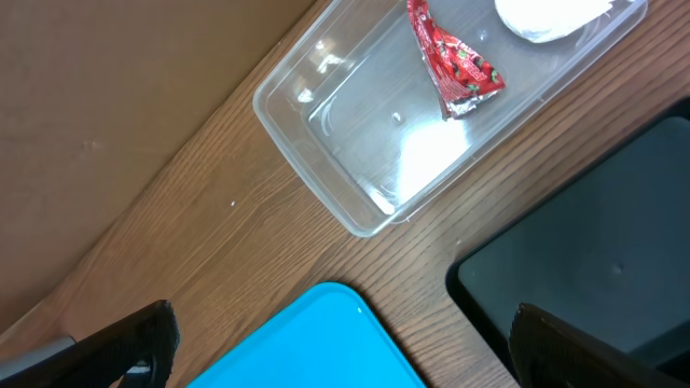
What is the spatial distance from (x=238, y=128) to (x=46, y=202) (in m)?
0.25

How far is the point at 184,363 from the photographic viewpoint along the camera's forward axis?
511mm

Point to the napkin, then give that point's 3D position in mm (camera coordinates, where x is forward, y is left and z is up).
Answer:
[550, 16], at (325, -196, 165)

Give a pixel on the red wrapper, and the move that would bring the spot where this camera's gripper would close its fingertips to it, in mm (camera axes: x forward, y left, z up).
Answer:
(453, 65), offset (271, -117, 169)

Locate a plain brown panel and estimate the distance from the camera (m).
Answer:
(108, 97), 0.364 m

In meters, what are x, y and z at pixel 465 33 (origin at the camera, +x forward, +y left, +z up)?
(0.380, -0.135, 0.174)

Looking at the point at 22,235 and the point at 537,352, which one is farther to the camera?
the point at 22,235

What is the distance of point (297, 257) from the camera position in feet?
1.48

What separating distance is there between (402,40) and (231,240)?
0.34 metres

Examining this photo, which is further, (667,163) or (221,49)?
(221,49)

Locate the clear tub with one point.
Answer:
[322, 119]

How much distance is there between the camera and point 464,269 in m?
0.38

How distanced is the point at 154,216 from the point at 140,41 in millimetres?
283

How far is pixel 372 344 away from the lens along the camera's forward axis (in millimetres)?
411

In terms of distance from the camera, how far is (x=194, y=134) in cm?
50.6

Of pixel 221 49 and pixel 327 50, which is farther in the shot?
pixel 221 49

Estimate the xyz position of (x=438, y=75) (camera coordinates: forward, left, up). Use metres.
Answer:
(0.366, -0.101, 0.123)

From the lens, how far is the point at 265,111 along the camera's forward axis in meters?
0.36

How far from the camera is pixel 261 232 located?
0.47 meters

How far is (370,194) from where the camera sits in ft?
1.37

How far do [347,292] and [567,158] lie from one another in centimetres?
27.8
